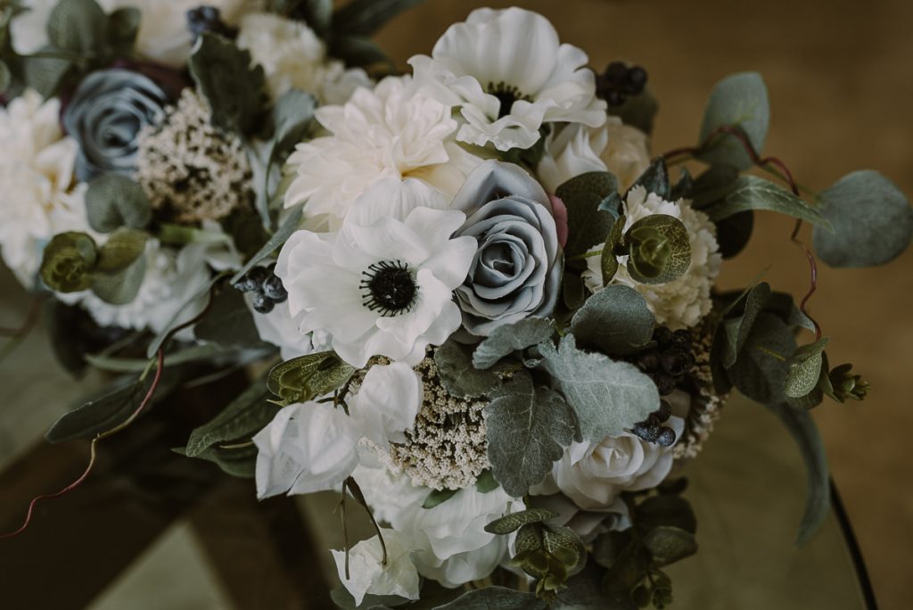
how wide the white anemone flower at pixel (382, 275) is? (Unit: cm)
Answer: Around 8.5 centimetres
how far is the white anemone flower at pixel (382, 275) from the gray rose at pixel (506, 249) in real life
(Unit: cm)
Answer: Around 5.8 centimetres
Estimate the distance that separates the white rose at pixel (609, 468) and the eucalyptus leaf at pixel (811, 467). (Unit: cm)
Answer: Around 14.2 centimetres
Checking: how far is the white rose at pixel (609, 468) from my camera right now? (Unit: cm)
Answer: Around 58.7 centimetres
